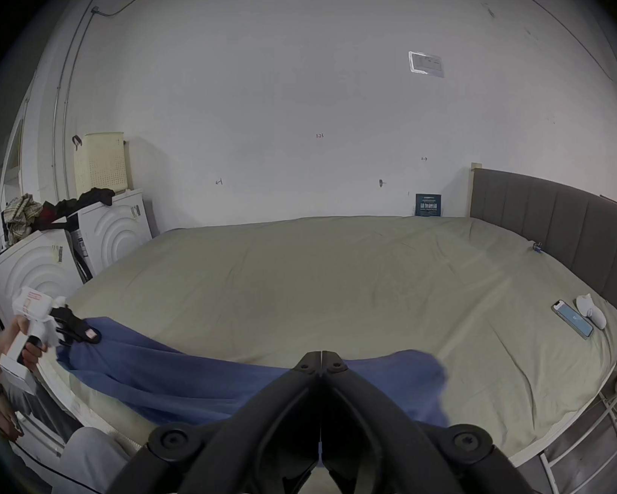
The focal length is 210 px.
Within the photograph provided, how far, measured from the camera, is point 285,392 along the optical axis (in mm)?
68

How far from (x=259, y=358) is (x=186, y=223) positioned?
1357mm

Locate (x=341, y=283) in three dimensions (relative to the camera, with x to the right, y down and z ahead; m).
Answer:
(0.079, 0.089, 0.506)

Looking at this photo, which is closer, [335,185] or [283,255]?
[283,255]

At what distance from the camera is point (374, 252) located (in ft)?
2.177

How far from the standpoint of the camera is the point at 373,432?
0.045m

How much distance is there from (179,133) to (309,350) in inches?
59.60

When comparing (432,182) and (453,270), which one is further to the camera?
(432,182)

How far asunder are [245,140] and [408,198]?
1025 mm

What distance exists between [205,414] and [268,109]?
1.332 meters

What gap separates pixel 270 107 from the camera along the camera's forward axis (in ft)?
3.480

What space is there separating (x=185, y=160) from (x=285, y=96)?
2.475ft

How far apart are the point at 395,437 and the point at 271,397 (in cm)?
4.6

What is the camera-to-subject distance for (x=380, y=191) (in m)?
1.172

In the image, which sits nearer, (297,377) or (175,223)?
(297,377)

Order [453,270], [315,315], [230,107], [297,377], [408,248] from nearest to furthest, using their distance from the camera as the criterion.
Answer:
1. [297,377]
2. [315,315]
3. [453,270]
4. [408,248]
5. [230,107]

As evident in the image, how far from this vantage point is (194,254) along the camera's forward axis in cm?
78.9

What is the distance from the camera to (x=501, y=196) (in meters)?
0.739

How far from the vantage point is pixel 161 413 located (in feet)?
0.587

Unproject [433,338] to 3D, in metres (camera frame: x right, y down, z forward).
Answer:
(0.218, 0.159, 0.307)

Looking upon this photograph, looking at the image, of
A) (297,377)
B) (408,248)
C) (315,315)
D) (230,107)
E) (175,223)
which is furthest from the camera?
(175,223)

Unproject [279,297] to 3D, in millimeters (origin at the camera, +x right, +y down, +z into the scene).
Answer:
(-67, 115, 474)

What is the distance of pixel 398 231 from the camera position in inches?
33.02
